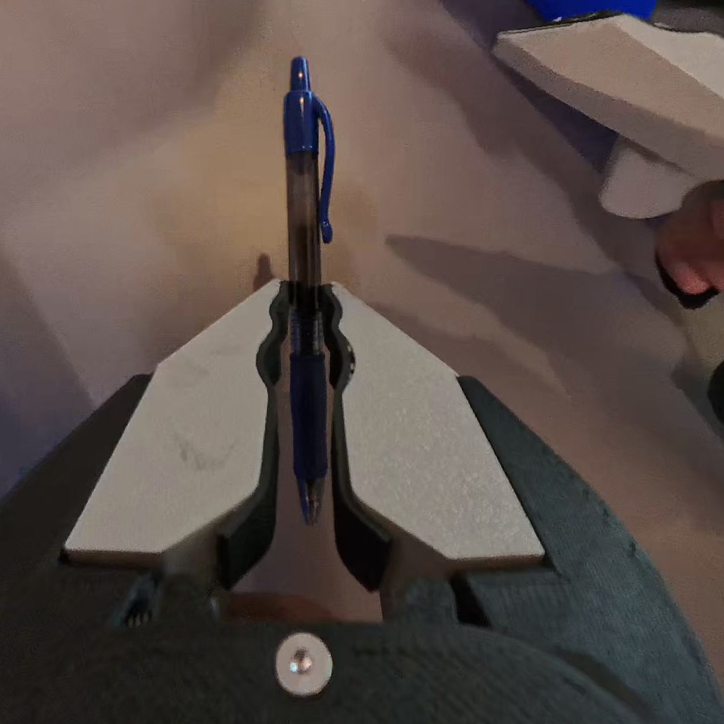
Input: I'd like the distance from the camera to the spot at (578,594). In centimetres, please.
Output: ~6.6 centimeters
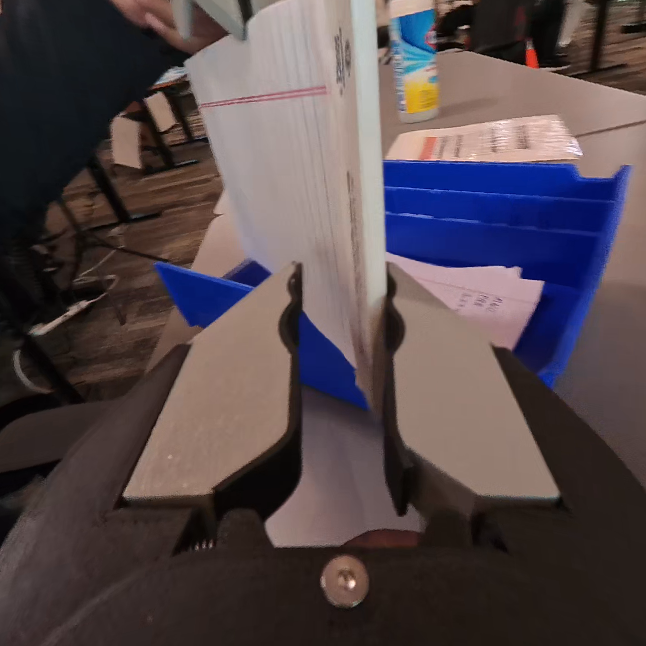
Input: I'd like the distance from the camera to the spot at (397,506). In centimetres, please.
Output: ~8.4 centimeters
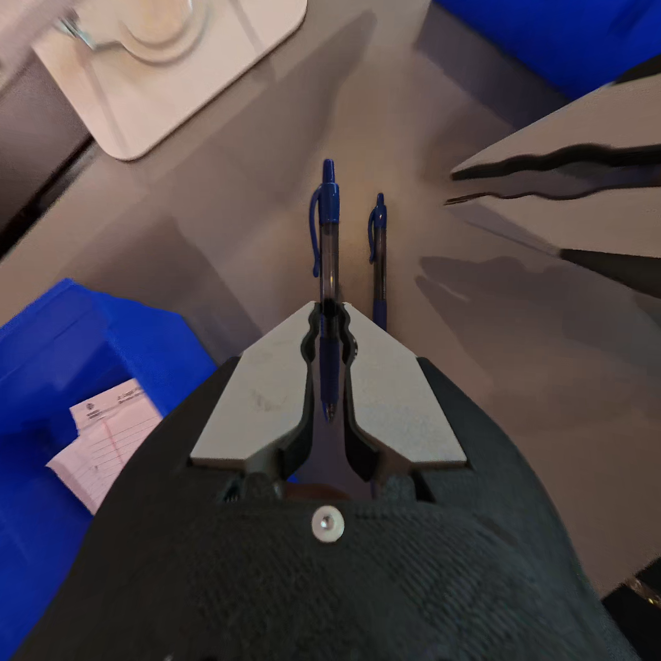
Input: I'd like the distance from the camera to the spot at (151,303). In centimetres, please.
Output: ~25.7 centimeters
